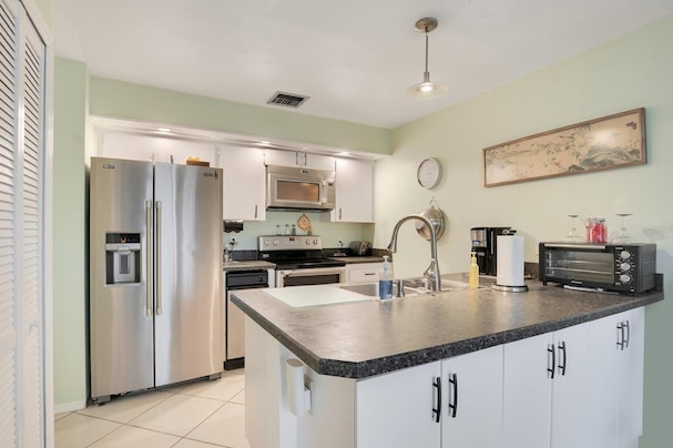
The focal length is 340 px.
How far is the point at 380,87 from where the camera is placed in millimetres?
2847

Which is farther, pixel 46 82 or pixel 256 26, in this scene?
pixel 256 26

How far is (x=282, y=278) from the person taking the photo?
322 centimetres

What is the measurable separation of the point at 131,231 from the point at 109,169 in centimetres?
47

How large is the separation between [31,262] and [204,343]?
161 centimetres

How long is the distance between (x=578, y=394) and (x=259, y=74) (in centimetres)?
272

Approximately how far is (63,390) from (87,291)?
68cm

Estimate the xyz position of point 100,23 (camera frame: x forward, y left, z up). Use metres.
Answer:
(1.98, 1.36, 1.15)

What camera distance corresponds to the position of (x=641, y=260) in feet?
5.60

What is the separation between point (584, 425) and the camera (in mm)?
1477

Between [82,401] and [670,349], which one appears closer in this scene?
[670,349]

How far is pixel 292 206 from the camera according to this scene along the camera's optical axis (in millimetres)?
3606

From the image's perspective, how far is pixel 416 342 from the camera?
40.3 inches

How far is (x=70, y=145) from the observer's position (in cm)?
235

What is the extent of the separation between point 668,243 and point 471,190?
1.35 metres

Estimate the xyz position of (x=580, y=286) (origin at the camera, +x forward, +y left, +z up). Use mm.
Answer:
(1917, -1354, -350)

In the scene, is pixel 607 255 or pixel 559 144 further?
pixel 559 144

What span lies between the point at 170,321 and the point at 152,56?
6.28 feet

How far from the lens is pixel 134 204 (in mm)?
2515

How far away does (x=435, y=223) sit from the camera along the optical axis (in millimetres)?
3249

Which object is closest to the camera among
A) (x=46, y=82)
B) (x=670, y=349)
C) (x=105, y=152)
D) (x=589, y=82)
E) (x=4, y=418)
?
(x=4, y=418)

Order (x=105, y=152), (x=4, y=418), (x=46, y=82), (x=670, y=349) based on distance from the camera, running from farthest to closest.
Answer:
(x=105, y=152), (x=670, y=349), (x=46, y=82), (x=4, y=418)

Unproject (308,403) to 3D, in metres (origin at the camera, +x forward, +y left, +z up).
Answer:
(1.13, 0.09, -0.59)
